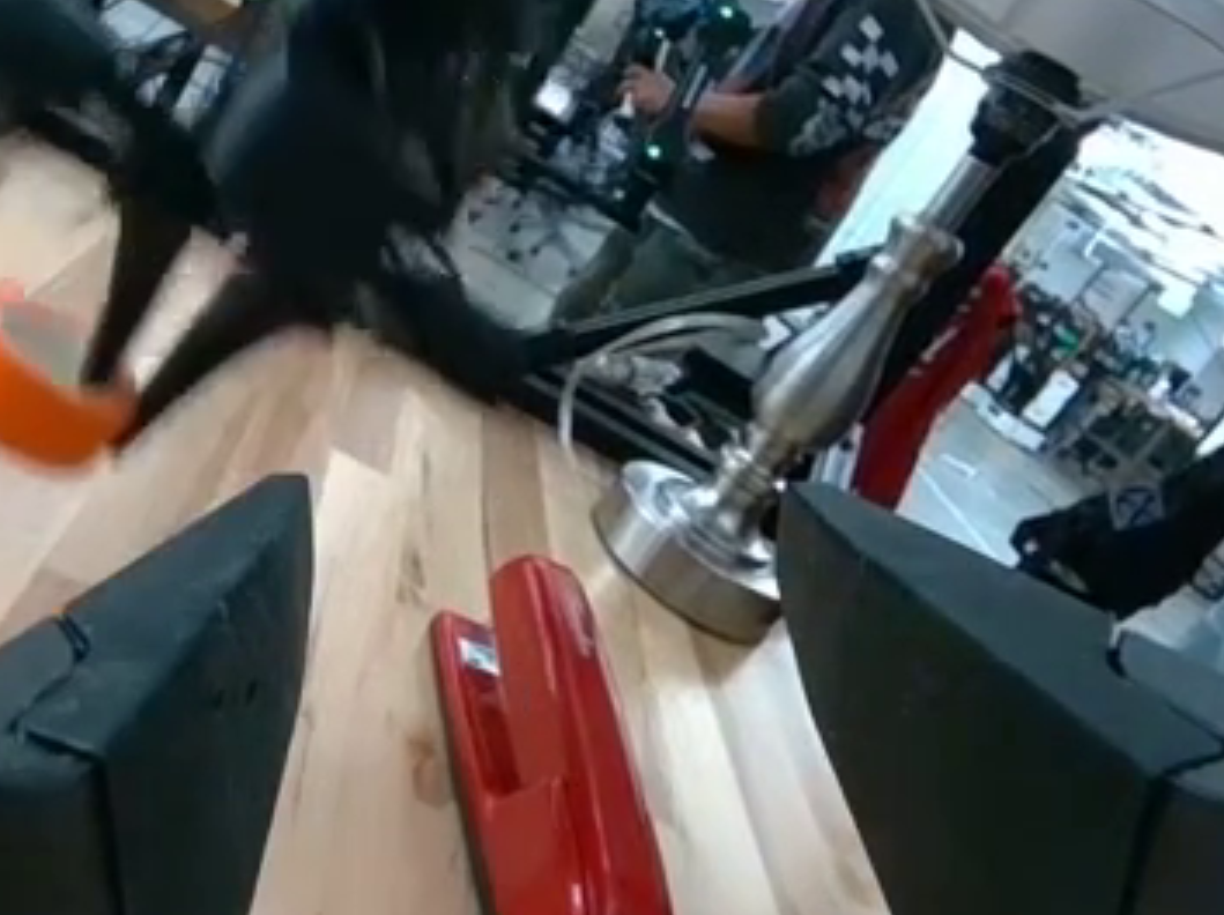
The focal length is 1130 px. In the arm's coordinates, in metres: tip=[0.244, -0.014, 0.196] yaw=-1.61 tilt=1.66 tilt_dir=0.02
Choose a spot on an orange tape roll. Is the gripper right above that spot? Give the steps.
Orange tape roll: at (26, 379)
Spot straight below the gripper: below the picture
Gap right in the picture ≈ -0.091 m
Gap up in the picture ≈ 0.196 m
Picture right, in the arm's axes = (cos(yaw), sin(yaw)) = (cos(-1.61), sin(-1.61)) = (-0.039, -0.999)
Picture up, in the arm's axes = (-sin(yaw), cos(yaw)) = (0.999, -0.039)
Move = gap right × picture right + gap up × picture up = -0.091 × (-0.039, -0.999) + 0.196 × (0.999, -0.039) = (0.199, 0.083) m
Goal = tip + move = (0.244, -0.014) + (0.199, 0.083) = (0.443, 0.069) m
Length of the move = √(0.199² + 0.083²) = 0.216 m
Lined up (within 0.02 m)? 0.216 ≥ 0.02, so no
